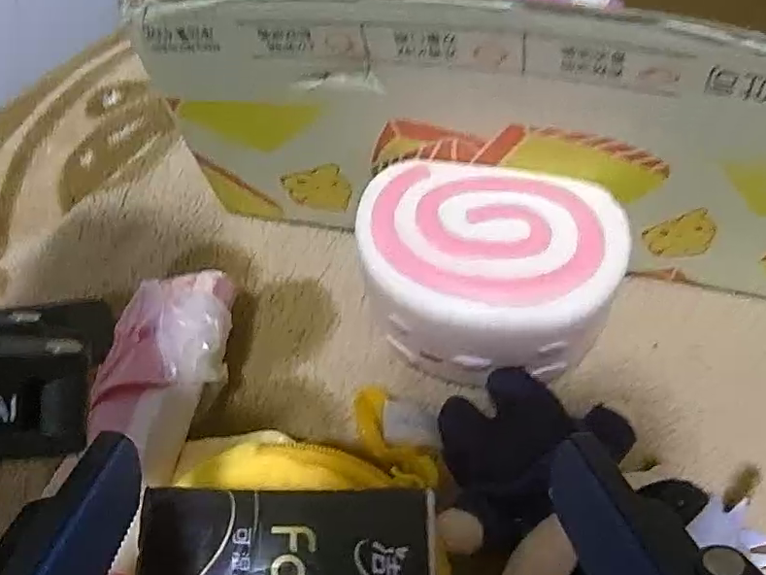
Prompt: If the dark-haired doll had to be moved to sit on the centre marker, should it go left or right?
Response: left

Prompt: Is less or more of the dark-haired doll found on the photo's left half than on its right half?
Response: less

